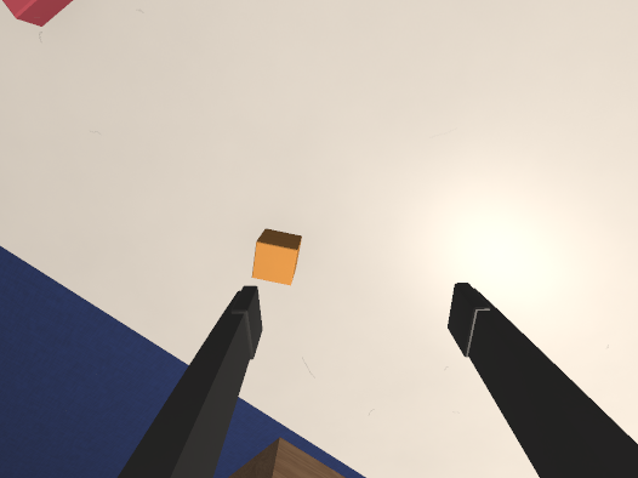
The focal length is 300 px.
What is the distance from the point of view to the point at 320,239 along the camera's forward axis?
192 millimetres

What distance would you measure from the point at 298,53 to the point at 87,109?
0.12 meters

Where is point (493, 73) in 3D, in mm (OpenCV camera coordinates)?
(88, -83, 154)

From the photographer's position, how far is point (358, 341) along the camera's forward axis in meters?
0.22

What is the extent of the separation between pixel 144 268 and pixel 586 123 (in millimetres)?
275

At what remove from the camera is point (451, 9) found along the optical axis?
0.15 metres

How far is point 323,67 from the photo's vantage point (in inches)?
6.25

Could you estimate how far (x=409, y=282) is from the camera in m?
0.20

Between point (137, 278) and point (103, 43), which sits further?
point (137, 278)

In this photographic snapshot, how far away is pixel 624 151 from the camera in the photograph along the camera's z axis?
16.2 cm

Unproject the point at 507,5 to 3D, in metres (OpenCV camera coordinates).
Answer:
(0.088, -0.109, 0.144)

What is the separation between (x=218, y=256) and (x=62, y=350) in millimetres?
1394

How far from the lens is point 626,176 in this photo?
0.547ft

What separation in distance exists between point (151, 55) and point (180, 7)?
27mm

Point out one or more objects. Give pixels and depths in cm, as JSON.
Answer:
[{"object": "cube", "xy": [277, 256], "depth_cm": 17.2}]

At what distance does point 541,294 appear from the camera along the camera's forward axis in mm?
195
